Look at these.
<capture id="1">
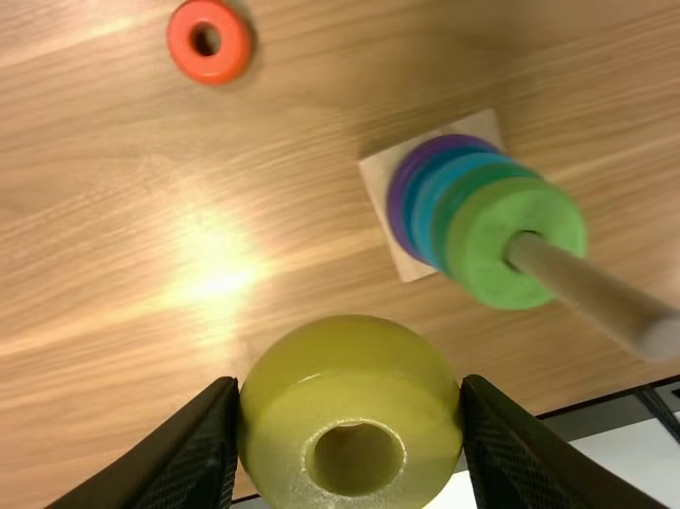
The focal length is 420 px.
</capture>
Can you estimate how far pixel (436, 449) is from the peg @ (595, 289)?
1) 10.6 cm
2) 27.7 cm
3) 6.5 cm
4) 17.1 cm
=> 3) 6.5 cm
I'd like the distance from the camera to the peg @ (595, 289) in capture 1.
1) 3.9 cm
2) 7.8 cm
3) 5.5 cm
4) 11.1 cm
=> 4) 11.1 cm
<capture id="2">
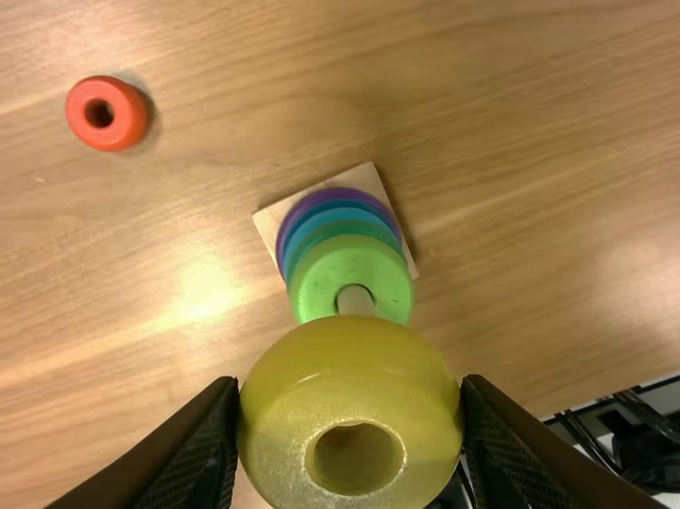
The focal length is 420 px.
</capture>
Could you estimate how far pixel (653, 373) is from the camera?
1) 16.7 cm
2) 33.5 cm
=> 2) 33.5 cm
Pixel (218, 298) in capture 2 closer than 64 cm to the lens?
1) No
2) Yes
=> 2) Yes
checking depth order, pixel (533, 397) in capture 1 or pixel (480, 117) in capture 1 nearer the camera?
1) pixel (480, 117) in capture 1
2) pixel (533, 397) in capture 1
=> 1) pixel (480, 117) in capture 1
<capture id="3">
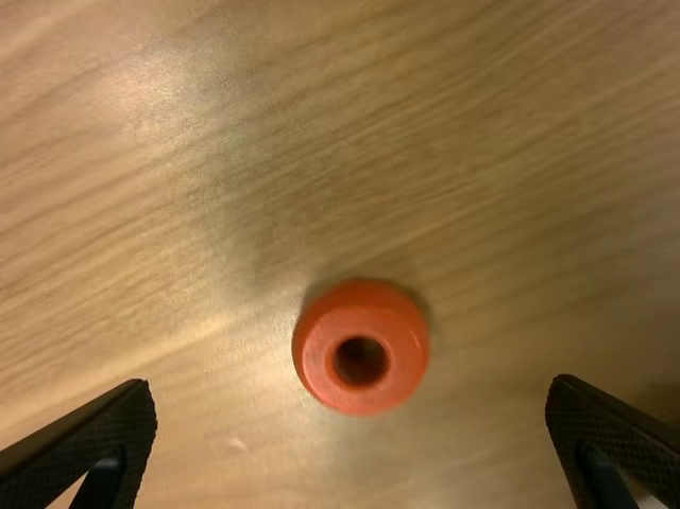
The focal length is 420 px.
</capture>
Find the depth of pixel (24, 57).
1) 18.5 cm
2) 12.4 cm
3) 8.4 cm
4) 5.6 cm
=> 2) 12.4 cm
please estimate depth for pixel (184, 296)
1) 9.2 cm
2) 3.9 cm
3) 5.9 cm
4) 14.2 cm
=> 4) 14.2 cm
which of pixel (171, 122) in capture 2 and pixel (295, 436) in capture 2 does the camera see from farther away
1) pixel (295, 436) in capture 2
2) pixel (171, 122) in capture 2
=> 2) pixel (171, 122) in capture 2
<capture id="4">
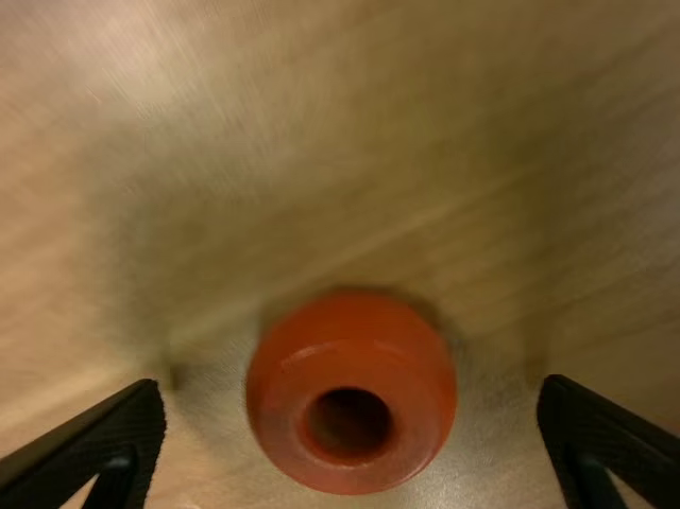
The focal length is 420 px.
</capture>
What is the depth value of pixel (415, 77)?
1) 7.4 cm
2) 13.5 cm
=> 1) 7.4 cm
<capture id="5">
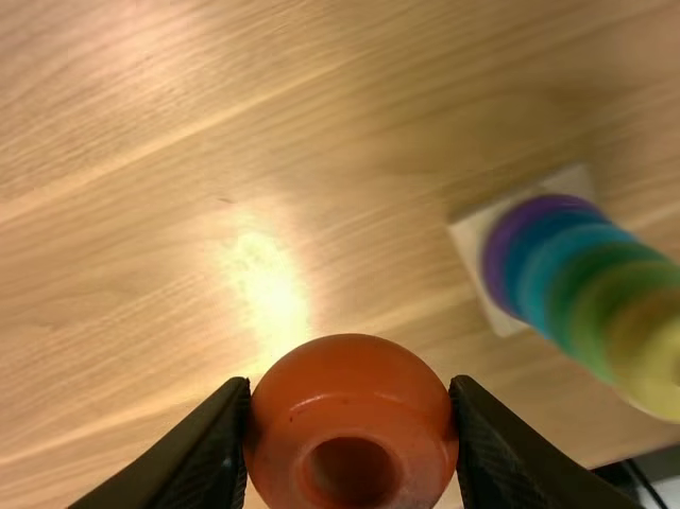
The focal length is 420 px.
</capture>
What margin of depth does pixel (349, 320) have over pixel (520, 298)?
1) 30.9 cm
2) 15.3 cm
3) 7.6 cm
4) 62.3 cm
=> 3) 7.6 cm
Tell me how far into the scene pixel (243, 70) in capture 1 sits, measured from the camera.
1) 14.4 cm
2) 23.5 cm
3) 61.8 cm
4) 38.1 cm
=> 2) 23.5 cm
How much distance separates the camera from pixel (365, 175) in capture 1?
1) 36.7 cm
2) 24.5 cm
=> 2) 24.5 cm
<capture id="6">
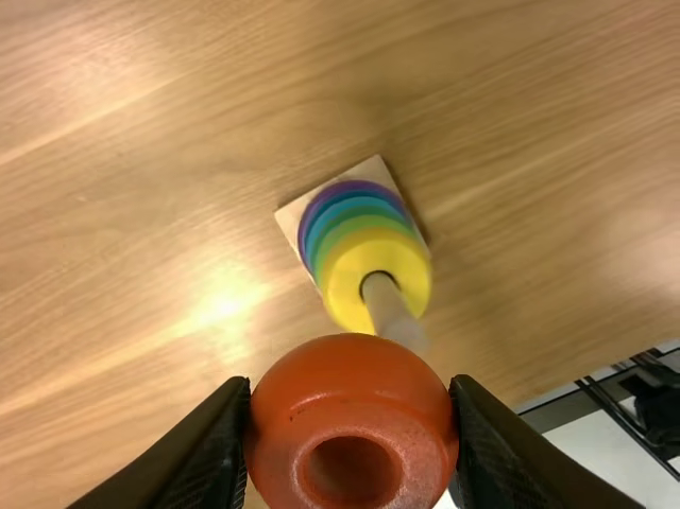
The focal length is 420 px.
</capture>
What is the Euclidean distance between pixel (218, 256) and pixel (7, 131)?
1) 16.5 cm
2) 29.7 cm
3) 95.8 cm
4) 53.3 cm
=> 1) 16.5 cm
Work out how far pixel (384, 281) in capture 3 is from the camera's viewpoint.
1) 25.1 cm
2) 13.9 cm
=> 2) 13.9 cm
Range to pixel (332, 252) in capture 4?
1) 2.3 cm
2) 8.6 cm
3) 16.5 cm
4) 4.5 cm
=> 2) 8.6 cm
